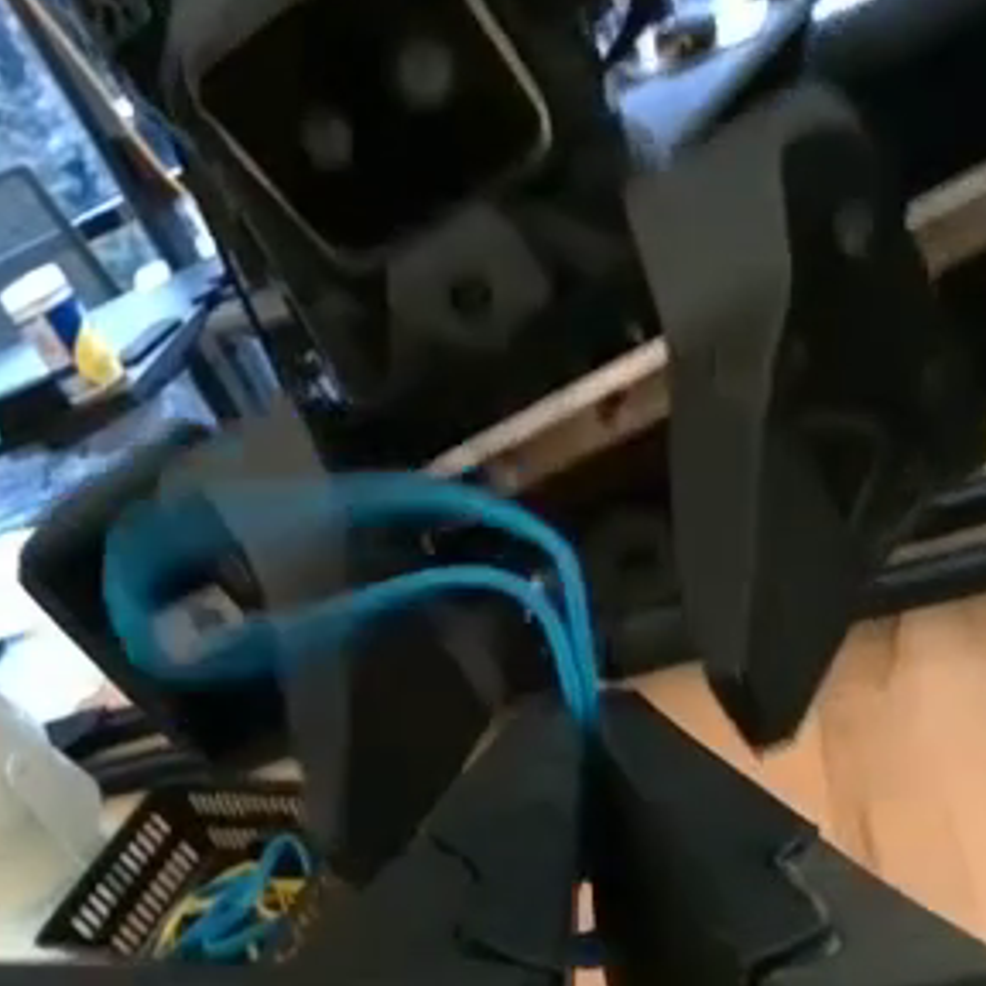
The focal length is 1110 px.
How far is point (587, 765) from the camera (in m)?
0.09
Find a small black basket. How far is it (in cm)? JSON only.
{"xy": [200, 830], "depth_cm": 62.6}
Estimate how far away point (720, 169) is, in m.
0.14
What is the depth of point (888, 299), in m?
0.14
